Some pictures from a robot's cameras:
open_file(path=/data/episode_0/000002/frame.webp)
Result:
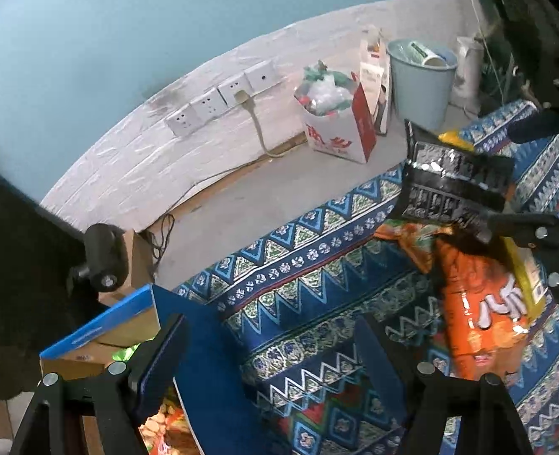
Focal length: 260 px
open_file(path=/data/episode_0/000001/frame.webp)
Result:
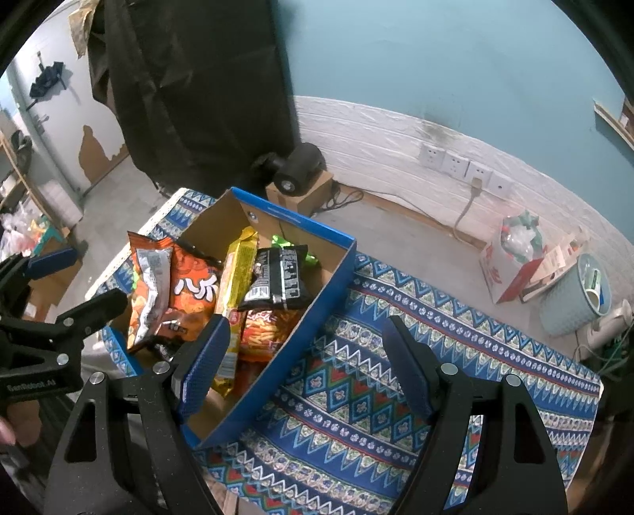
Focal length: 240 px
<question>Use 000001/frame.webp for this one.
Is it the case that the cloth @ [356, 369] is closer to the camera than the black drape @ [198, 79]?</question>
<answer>Yes.</answer>
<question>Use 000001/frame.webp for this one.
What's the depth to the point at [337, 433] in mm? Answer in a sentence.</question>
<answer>The image puts the point at [337, 433] at a depth of 253 mm.</answer>
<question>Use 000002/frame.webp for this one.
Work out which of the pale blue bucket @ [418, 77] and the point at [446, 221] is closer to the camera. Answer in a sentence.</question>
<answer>Of the pale blue bucket @ [418, 77] and the point at [446, 221], the camera is closer to the point at [446, 221].</answer>
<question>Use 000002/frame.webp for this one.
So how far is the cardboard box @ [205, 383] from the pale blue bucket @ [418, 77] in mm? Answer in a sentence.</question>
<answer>As the crow flies, the cardboard box @ [205, 383] to the pale blue bucket @ [418, 77] is 838 mm.</answer>
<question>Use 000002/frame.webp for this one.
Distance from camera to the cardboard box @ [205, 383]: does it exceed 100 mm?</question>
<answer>Yes.</answer>
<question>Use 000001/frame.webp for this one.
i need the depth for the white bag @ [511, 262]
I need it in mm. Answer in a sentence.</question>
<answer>The camera is separated from the white bag @ [511, 262] by 513 mm.</answer>
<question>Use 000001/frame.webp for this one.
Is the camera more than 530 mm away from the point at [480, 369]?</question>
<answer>No.</answer>
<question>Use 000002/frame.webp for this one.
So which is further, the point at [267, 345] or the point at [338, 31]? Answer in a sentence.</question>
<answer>Given the point at [267, 345] and the point at [338, 31], the farther one from the lens is the point at [338, 31].</answer>
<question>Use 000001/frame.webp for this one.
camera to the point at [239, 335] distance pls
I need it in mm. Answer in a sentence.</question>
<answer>Along the camera's viewing axis, the point at [239, 335] is 281 mm out.</answer>
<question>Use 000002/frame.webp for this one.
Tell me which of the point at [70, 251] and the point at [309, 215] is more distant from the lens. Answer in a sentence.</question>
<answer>Between the point at [70, 251] and the point at [309, 215], the greater distance from the camera belongs to the point at [70, 251].</answer>
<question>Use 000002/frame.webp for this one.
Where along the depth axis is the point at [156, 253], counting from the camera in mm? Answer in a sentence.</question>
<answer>The distance from the camera to the point at [156, 253] comes out to 844 mm.</answer>
